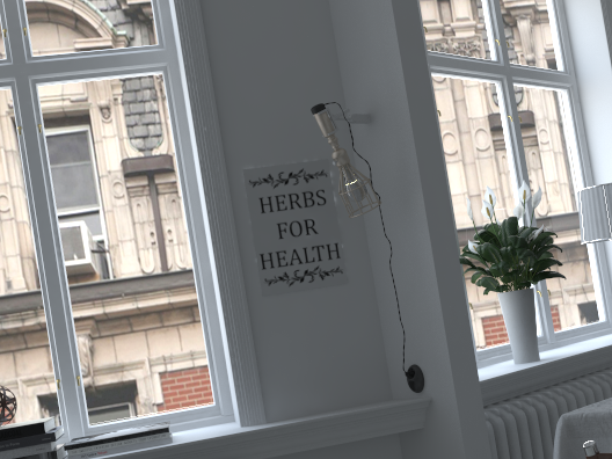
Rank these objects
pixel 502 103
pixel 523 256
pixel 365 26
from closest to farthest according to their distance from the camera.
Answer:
pixel 365 26 → pixel 523 256 → pixel 502 103

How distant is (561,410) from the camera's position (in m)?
4.15

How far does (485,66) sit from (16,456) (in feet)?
9.41

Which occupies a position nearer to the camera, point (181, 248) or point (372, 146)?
point (372, 146)

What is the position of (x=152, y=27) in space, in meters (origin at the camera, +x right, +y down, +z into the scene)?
(-0.59, -0.78, 4.10)

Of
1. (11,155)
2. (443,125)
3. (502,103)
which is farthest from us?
(502,103)

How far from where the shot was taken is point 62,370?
152 inches

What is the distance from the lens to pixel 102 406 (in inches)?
154

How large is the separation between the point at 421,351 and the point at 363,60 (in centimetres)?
106

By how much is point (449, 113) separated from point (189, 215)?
1458 mm

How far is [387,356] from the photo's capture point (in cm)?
371

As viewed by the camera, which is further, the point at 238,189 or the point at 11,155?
the point at 11,155

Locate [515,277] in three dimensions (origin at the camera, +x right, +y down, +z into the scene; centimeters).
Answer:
(91, 21, 441)

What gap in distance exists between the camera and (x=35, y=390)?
3891mm

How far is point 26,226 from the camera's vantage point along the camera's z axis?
3953 mm

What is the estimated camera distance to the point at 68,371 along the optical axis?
3.88 metres

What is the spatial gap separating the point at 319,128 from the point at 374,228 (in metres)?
0.42

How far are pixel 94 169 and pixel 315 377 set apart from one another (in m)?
1.17

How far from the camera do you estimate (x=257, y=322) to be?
145 inches

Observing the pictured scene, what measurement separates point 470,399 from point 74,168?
1720 mm

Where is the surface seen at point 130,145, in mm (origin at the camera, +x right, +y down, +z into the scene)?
(-664, -318, 4035)

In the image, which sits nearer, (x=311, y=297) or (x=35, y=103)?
(x=311, y=297)

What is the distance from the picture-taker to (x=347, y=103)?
3795 millimetres
